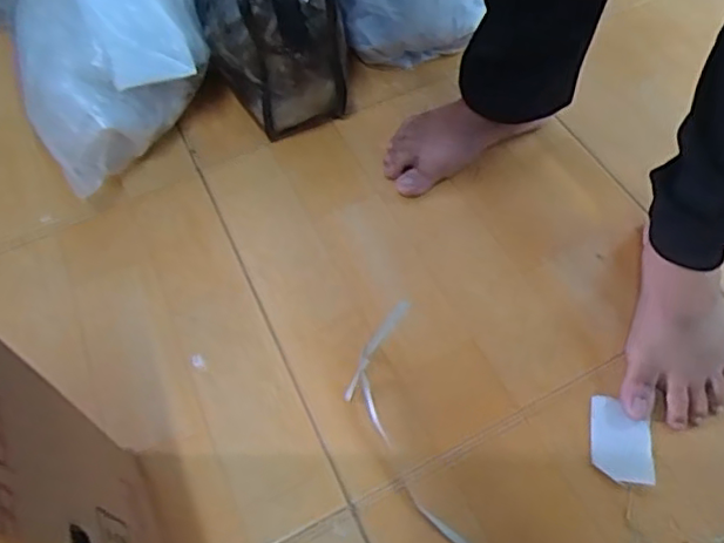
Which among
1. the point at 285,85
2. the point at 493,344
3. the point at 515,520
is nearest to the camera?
the point at 515,520

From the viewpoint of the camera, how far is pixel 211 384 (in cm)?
63.7

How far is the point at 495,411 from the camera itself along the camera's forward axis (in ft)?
1.981

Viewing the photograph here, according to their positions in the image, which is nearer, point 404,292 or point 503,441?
point 503,441

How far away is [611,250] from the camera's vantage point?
2.240 feet

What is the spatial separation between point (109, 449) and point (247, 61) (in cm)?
39.8

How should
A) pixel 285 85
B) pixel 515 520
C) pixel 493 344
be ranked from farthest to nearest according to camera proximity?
pixel 285 85, pixel 493 344, pixel 515 520

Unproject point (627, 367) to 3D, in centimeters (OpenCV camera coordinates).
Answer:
(23.4, 8.3, 60.1)

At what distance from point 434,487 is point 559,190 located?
340 millimetres

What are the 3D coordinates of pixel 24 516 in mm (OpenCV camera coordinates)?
(-160, 114, 354)

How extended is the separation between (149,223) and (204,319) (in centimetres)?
13.6

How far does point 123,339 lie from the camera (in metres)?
0.663

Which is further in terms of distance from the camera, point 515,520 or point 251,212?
point 251,212

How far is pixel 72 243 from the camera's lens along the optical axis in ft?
2.350

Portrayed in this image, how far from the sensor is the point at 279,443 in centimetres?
59.6

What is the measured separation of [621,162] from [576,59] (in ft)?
0.472

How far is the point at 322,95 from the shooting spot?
747 millimetres

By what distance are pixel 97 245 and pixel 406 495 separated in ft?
1.290

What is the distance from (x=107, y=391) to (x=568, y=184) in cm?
49.9

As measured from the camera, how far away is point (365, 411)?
0.602 meters

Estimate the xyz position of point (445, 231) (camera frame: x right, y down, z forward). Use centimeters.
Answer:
(8.7, -4.2, 69.9)

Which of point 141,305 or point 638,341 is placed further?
point 141,305

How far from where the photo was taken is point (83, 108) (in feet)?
2.330
